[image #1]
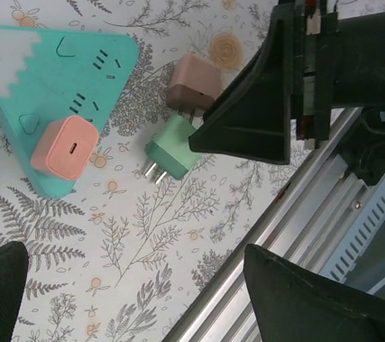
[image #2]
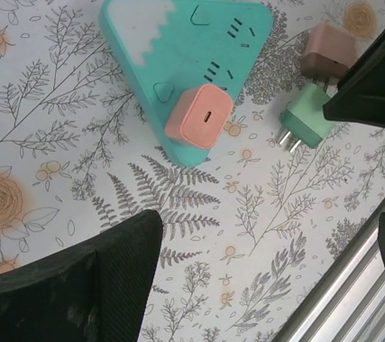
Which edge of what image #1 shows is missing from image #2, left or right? right
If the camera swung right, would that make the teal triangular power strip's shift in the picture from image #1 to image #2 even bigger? no
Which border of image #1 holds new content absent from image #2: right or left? right
